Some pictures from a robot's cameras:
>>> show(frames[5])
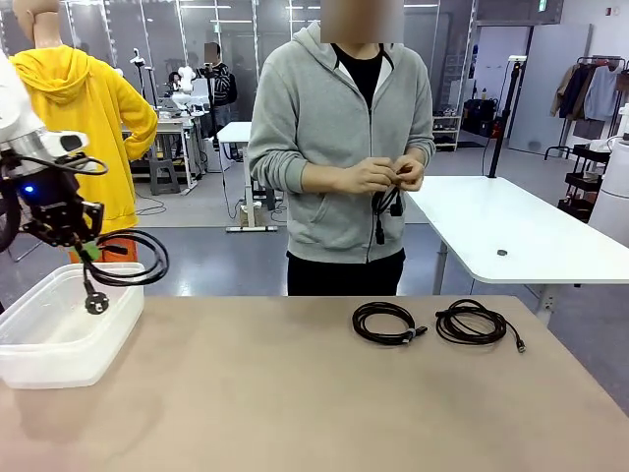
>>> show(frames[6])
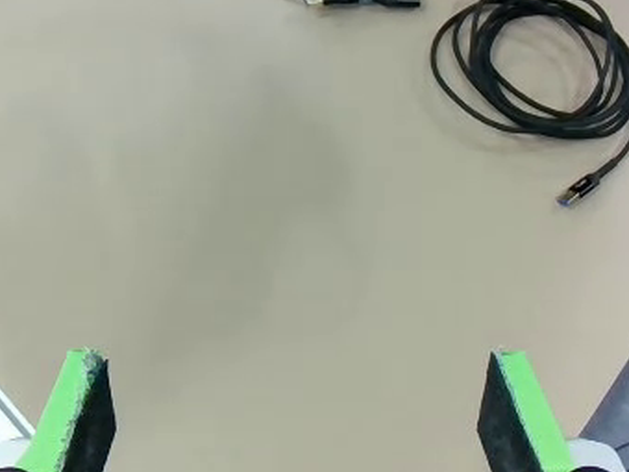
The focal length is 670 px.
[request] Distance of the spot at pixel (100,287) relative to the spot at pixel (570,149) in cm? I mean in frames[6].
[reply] 36.2 cm
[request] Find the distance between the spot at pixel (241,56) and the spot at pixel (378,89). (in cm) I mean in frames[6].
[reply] 11.3 cm
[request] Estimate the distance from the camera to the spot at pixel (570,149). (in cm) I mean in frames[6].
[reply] 48.2 cm
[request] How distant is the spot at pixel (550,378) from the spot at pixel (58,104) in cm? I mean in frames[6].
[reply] 42.8 cm
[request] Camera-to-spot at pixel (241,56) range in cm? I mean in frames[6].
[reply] 51.9 cm
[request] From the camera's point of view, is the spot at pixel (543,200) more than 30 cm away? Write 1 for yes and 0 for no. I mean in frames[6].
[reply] 1
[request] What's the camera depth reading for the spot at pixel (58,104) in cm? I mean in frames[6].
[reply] 51.1 cm
